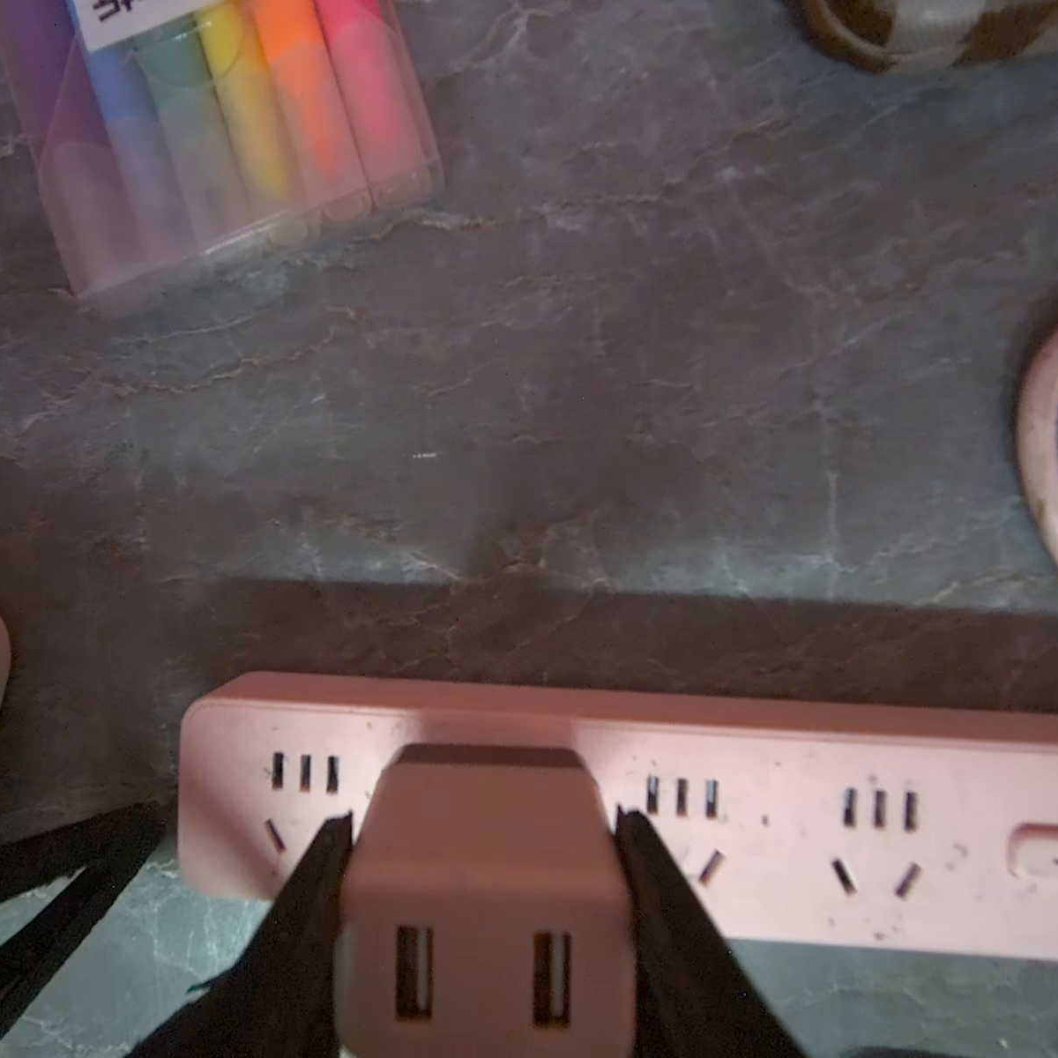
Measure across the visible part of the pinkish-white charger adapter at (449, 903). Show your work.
Actual span ≈ 3.8 cm
Edge pixels: (340, 903), (630, 903)
Span in the image = 630 − 340 = 290 px
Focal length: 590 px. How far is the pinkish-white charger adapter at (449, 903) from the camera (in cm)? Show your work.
Distance = focal length × actual span ÷ span in the image = 590 × 3.8 ÷ 290 = 7.7 cm
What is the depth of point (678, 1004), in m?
0.07
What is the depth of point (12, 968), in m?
0.14
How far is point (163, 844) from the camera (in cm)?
16.6
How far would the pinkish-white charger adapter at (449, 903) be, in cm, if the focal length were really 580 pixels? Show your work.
Distance = focal length × actual span ÷ span in the image = 580 × 3.8 ÷ 290 = 7.6 cm
